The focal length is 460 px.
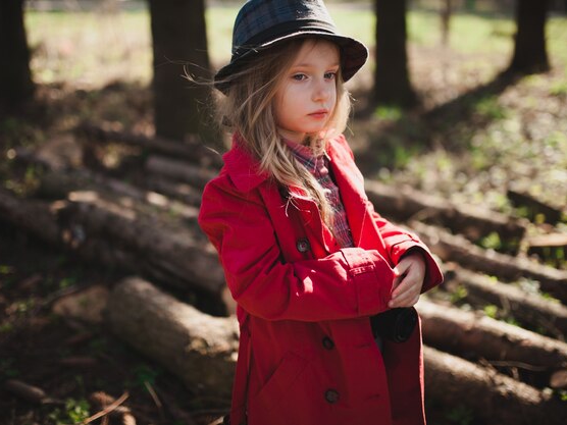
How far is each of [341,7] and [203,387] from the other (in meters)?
21.4

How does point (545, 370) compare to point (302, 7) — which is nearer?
point (302, 7)

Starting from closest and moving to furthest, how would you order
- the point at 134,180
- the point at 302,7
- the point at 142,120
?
the point at 302,7 < the point at 134,180 < the point at 142,120

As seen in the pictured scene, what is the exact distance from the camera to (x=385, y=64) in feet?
27.8

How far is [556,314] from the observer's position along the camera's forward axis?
3493mm

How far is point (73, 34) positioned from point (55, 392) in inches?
542

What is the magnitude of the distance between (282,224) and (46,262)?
12.7 ft

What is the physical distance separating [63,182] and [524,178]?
5.73 meters

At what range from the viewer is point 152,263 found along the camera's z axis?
4.15 meters

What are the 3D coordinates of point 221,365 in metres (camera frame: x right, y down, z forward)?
(-0.40, 1.00, 2.98)

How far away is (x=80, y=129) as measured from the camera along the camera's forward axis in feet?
23.3

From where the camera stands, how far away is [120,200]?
5035mm

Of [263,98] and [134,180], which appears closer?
[263,98]

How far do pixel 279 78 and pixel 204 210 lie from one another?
60cm

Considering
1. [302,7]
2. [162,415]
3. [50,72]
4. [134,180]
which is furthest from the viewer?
[50,72]

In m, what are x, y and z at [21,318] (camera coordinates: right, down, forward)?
(-2.23, 0.91, 3.90)

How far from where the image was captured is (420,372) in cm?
208

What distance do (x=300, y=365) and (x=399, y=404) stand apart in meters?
0.55

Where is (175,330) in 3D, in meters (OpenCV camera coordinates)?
(-0.75, 0.83, 3.21)

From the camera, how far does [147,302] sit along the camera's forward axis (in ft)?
11.4

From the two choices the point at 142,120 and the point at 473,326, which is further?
the point at 142,120

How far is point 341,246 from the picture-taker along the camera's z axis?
6.73 feet

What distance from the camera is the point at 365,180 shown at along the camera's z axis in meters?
5.63
